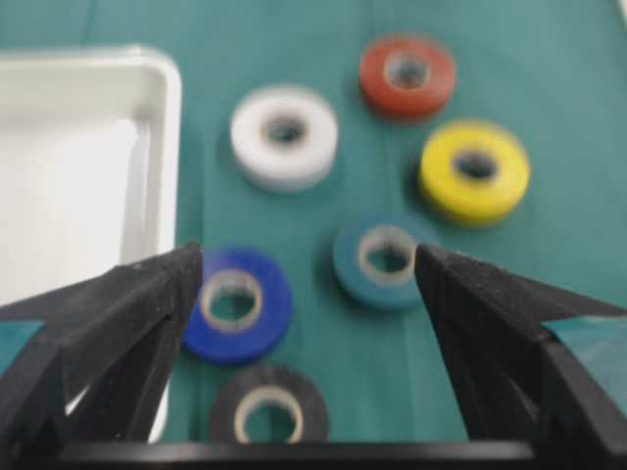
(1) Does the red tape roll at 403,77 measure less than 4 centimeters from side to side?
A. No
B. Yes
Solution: A
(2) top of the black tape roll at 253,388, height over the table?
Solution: 2.0 centimeters
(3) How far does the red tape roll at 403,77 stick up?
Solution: 1.8 centimeters
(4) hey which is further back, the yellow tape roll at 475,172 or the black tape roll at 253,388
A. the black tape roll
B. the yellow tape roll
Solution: B
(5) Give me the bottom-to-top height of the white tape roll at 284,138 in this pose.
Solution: 1.9 centimeters
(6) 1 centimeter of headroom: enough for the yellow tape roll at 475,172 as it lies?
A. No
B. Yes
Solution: A
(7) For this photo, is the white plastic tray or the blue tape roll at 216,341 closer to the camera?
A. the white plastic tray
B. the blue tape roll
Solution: B
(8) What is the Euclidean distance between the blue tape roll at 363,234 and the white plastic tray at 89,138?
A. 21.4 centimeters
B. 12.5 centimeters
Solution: A
